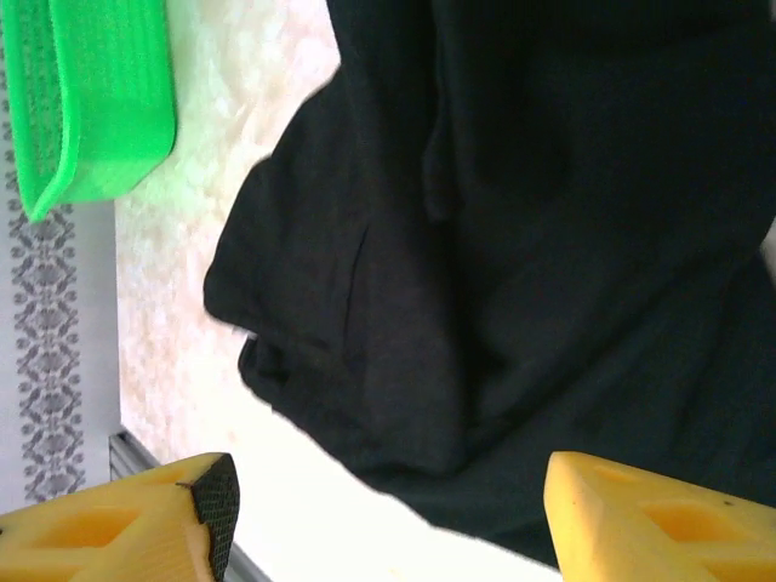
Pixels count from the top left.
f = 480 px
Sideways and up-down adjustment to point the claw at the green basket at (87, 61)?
23.9 centimetres to the left; 7.8 centimetres up
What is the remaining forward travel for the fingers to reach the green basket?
~35.4 centimetres
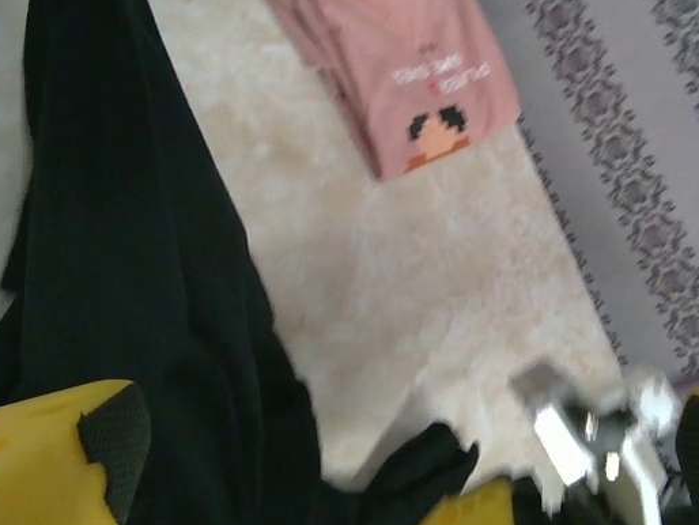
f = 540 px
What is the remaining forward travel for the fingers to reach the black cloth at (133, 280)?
~17.5 centimetres
